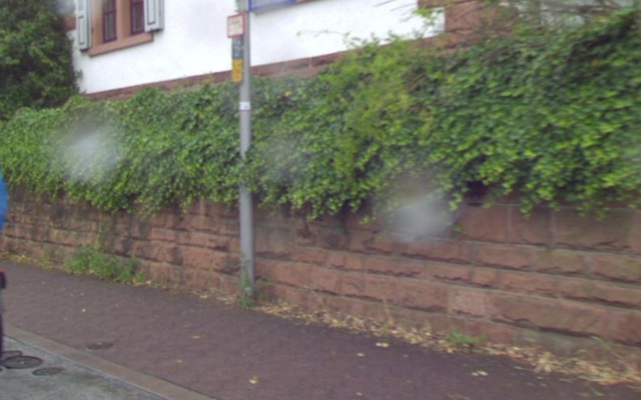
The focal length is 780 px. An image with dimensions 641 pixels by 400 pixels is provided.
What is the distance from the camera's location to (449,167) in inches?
220

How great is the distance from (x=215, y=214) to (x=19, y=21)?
8862 mm

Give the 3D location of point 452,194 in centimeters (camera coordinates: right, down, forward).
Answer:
(91, -4, 554)

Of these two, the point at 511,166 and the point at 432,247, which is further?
the point at 432,247

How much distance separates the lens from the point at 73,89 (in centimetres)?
1465

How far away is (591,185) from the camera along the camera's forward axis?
4.88 m

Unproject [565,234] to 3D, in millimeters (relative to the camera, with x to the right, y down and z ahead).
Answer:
(1570, 208, 5160)

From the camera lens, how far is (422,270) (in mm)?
5947

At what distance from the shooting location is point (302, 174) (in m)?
6.68

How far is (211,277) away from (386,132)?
8.96ft

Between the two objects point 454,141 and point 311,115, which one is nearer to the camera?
point 454,141

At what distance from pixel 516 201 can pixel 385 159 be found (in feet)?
3.78

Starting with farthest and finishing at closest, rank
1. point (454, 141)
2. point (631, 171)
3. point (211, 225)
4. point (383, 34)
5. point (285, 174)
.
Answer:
point (383, 34)
point (211, 225)
point (285, 174)
point (454, 141)
point (631, 171)

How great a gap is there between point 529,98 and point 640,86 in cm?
76

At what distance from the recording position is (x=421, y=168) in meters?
5.70

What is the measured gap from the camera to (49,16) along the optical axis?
14.7 metres

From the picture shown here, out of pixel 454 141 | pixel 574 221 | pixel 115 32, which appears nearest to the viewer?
pixel 574 221

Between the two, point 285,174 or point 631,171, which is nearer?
point 631,171

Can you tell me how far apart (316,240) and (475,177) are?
182cm

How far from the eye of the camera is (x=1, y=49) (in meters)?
13.8

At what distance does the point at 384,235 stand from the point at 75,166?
17.4 feet

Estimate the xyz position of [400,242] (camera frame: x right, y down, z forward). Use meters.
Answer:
(0.60, 0.31, 6.04)

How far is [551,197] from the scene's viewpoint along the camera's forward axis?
5070mm
